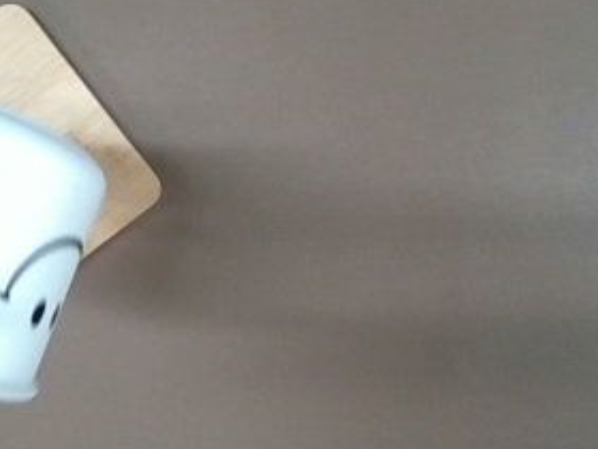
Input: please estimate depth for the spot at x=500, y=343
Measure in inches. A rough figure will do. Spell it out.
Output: Twenty-two inches
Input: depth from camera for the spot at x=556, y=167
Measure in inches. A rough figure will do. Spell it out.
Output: Twenty-two inches
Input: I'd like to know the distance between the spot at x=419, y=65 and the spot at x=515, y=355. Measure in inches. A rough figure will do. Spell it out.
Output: Eight inches
